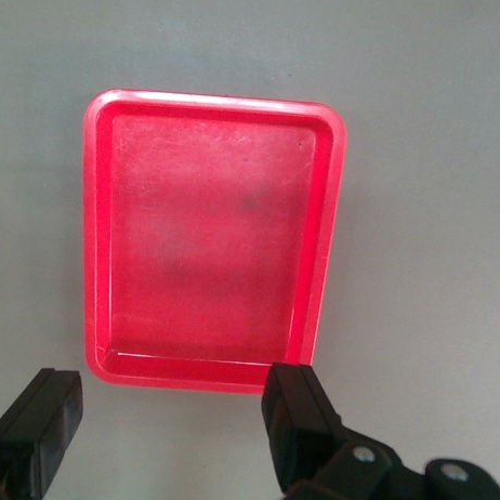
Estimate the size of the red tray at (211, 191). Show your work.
Real size: about 32.8 cm
Edges: (197, 388), (217, 97)
Apparent size = sqrt((217 - 197)^2 + (388 - 97)^2) = 292 px
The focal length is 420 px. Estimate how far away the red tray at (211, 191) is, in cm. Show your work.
Depth = focal length * real size / apparent size = 420 * 32.8 / 292 = 47.2 cm
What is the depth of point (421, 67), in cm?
42.3
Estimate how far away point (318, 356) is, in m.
0.513
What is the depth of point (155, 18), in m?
0.418
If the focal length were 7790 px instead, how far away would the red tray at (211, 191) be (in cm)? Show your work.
Depth = focal length * real size / apparent size = 7790 * 32.8 / 292 = 875.0 cm
